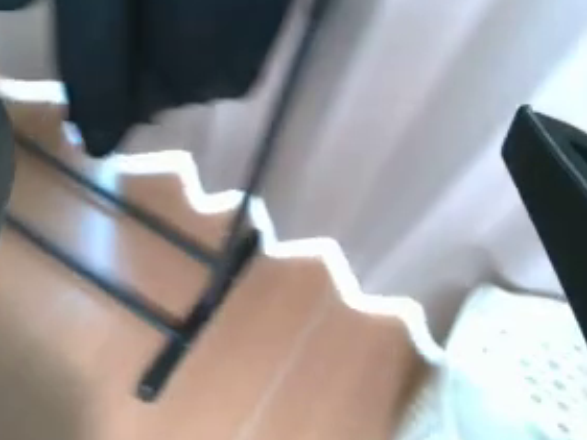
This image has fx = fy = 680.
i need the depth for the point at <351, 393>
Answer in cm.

122.0 cm

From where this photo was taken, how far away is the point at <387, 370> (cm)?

125.8 cm

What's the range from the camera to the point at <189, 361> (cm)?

115.6 cm

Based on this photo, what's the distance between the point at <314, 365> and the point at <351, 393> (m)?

0.078 m

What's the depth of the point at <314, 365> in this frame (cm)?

122.1 cm

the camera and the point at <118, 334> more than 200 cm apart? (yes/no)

no

